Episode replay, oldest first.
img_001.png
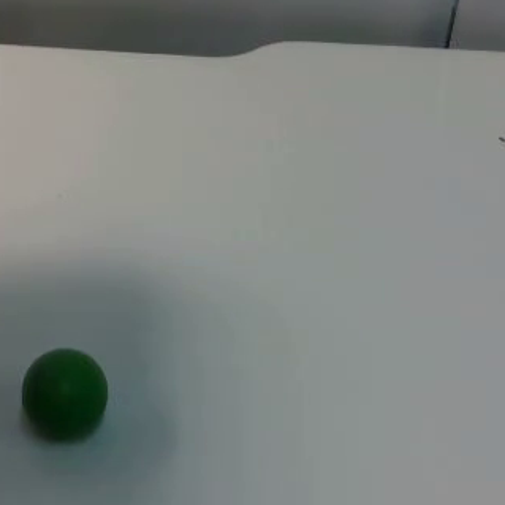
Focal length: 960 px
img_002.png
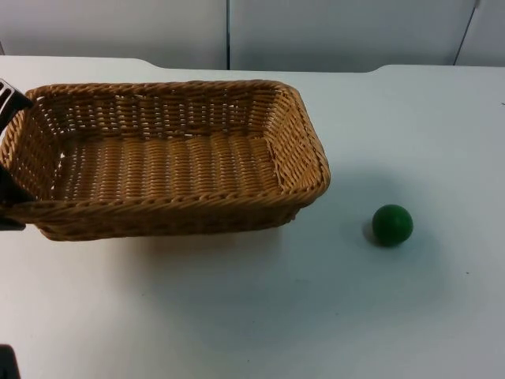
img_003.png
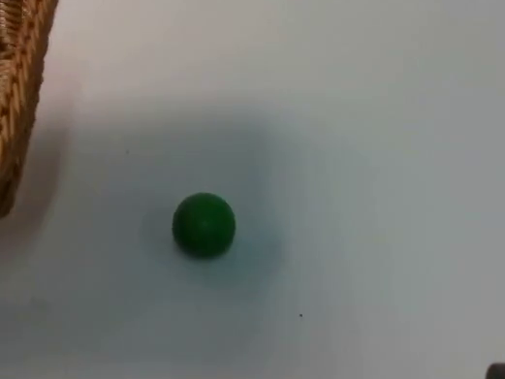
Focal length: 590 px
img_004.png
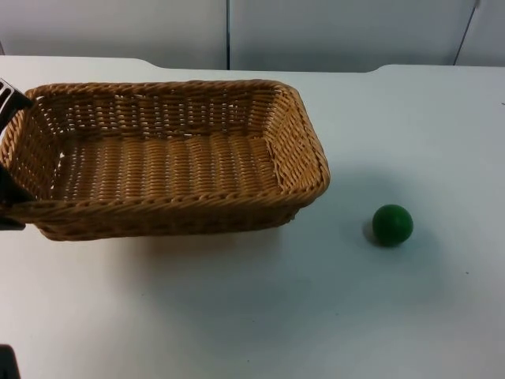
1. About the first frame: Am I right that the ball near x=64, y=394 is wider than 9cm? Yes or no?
no
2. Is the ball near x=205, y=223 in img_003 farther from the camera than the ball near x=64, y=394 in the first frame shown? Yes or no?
no
